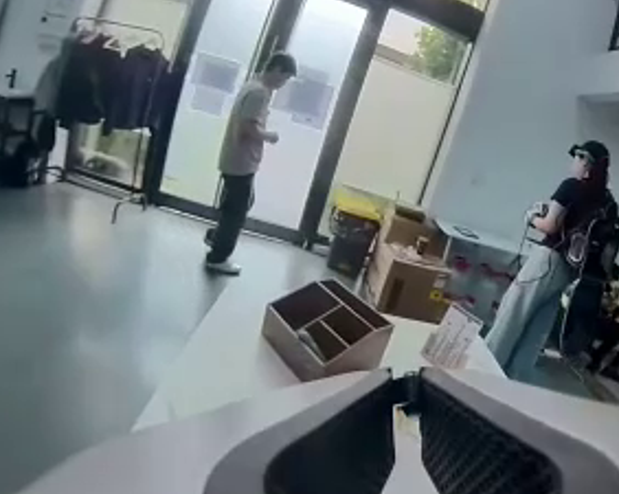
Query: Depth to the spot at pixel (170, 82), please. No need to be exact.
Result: 284 cm
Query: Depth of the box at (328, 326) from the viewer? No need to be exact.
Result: 66 cm
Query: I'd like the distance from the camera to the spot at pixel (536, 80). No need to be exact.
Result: 235 cm
